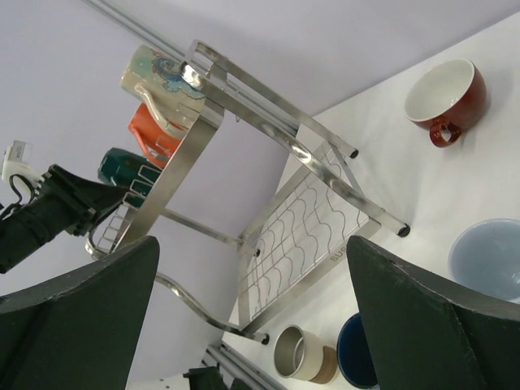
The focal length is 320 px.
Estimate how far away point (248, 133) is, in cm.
101.5
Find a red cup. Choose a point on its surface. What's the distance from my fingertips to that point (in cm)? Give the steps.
Where the fingertips would meet: at (251, 241), depth ≈ 14.9 cm
Red cup: at (444, 99), depth ≈ 52.3 cm
Ahead = object depth − fingertip depth = 52.3 − 14.9 = 37.4 cm
Right of the fingertips ≈ 31.1 cm
Down from the fingertips ≈ -18.3 cm
Total distance = √(ahead² + right² + down²) = √(37.4² + 31.1² + (-18.3)²) = 52.0 cm
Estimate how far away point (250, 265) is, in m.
0.804
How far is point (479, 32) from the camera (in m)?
0.576
